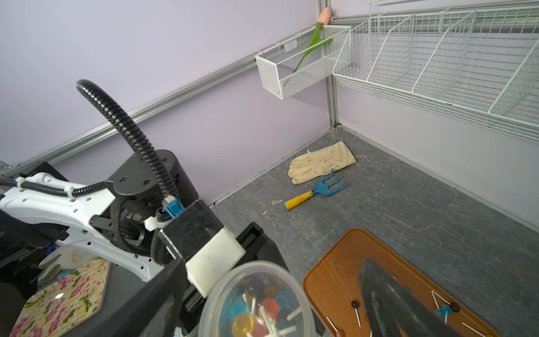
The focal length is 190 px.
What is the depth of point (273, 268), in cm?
10.6
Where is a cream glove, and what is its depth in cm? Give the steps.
Pixel: (311, 165)
Edge pixels: (288, 172), (349, 151)
Size in pixels = √((349 - 288)² + (172 - 151)²) = 65 px
Actual size ≈ 24.5 cm
Depth = focal length × actual size / size in pixels = 190 × 24.5 / 65 = 71.6 cm
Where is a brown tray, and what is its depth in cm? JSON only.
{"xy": [332, 288], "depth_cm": 44.4}
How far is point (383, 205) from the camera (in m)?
0.55
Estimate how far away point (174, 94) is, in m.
0.56
